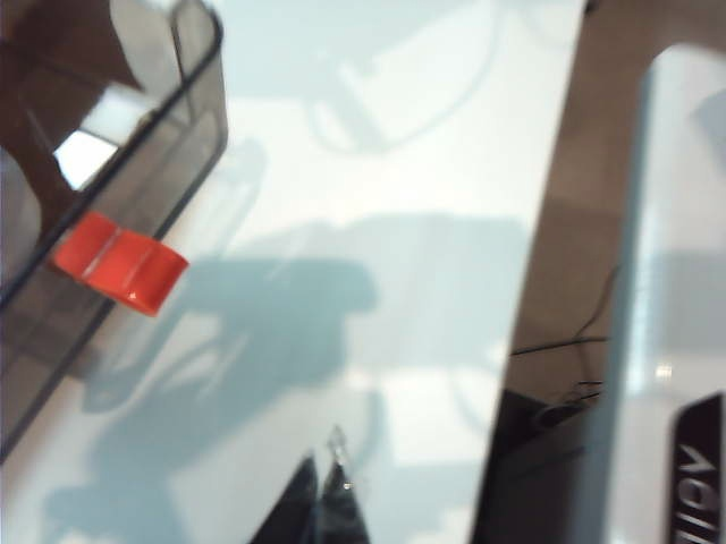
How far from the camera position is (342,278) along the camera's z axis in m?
0.253

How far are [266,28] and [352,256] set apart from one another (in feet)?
0.530

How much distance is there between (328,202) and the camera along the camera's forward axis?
0.270 metres

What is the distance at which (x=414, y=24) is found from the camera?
33.8cm

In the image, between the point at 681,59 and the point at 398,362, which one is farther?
the point at 681,59

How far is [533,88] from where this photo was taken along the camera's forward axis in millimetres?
329

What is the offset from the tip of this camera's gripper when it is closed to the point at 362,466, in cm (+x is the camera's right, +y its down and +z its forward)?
(0.5, 4.4, 12.4)

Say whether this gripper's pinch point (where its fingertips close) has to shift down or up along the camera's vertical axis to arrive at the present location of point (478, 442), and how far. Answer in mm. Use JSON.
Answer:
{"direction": "down", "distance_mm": 38}

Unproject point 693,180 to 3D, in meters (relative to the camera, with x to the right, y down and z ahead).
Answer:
(0.201, -0.058, 0.325)

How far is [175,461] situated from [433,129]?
8.61 inches

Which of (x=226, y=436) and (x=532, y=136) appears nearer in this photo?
(x=226, y=436)

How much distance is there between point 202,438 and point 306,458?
0.044 metres

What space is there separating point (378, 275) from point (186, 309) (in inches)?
3.60

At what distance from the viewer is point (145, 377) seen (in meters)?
0.220

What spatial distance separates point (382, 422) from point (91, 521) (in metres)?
0.119

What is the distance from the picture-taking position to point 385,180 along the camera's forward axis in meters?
0.282

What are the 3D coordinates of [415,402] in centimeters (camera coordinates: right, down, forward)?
(2.0, 5.9, 23.4)

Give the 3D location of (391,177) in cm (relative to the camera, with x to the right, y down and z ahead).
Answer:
(1.1, -5.3, 28.3)

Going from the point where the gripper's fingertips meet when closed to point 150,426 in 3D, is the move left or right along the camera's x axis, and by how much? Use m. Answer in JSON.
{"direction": "left", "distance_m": 0.082}

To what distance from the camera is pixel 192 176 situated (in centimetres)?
24.6

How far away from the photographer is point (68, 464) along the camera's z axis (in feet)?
0.666

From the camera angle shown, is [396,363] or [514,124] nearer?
[396,363]

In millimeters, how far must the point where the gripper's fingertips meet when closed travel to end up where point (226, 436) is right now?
134

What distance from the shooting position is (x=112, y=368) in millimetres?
220

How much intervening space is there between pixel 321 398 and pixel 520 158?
0.181 m
